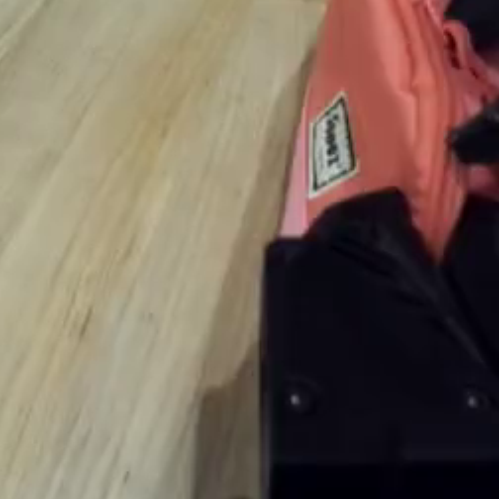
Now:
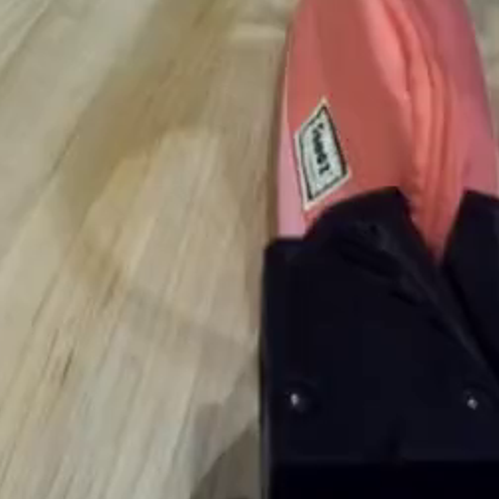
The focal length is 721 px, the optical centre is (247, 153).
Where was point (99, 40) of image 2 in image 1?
[118, 6]
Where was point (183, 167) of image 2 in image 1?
[200, 132]
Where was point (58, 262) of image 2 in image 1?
[77, 222]
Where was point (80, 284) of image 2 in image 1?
[98, 243]
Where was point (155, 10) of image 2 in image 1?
out of view
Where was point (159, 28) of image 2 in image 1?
out of view
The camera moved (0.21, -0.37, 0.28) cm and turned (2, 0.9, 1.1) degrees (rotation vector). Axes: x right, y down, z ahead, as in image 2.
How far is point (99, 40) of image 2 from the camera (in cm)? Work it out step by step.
Match in image 1: (118, 6)
Lens distortion: small
Without the rotation = (118, 6) rotated by (-2, -0.9, -1.1) degrees = (105, 34)
Shift in x = 105 - 99 = 6 px, too small to triangulate
Estimated depth ≈ 34.2 cm
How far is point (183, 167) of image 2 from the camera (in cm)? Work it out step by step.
Match in image 1: (200, 132)
Lens distortion: small
Without the rotation = (200, 132) rotated by (-2, -0.9, -1.1) degrees = (188, 158)
Shift in y = 158 - 167 = -9 px, too small to triangulate
Estimated depth ≈ 29.3 cm
